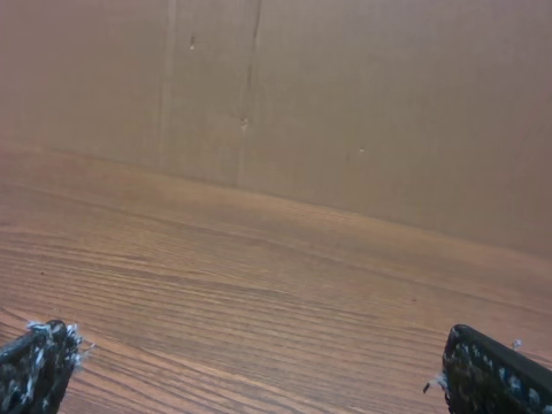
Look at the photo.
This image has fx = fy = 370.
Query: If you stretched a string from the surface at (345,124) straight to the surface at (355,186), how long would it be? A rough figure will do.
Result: approximately 102 millimetres
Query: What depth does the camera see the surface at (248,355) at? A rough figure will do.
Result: approximately 323 millimetres
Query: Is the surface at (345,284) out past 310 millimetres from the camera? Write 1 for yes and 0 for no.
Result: 1
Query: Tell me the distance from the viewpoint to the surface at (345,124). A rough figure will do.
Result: approximately 578 millimetres
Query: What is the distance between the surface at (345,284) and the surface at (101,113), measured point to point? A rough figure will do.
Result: approximately 509 millimetres
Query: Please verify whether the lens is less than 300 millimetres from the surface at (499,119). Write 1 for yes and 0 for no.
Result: 0
